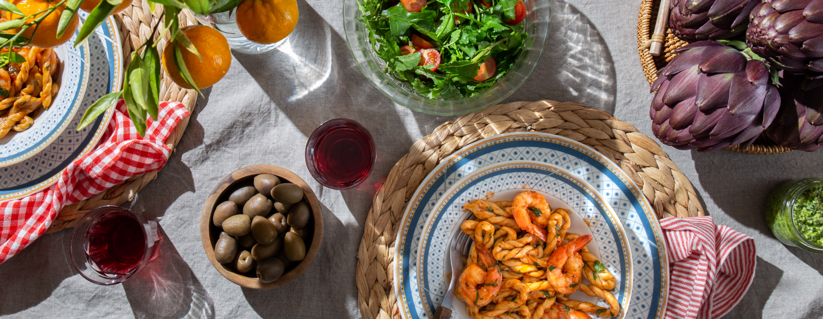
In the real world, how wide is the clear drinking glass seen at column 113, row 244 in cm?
8.4 cm

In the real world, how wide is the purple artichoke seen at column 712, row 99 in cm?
10.1 cm

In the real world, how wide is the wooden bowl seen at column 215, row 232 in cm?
12.3 cm

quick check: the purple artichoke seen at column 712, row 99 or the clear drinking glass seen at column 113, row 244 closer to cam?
The purple artichoke

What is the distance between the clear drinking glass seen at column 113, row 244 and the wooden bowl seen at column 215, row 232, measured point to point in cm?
13.5 cm

